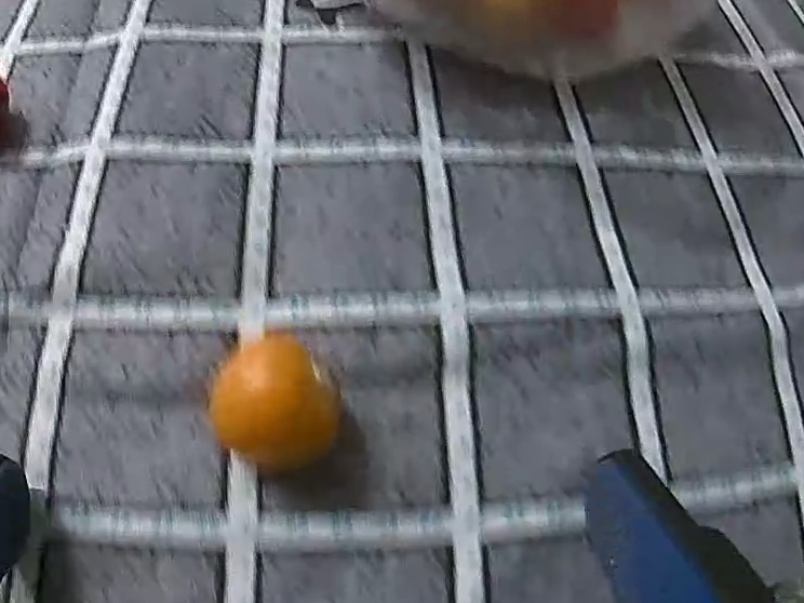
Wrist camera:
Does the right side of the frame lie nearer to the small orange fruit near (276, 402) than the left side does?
No.
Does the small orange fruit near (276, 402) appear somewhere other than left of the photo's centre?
No.
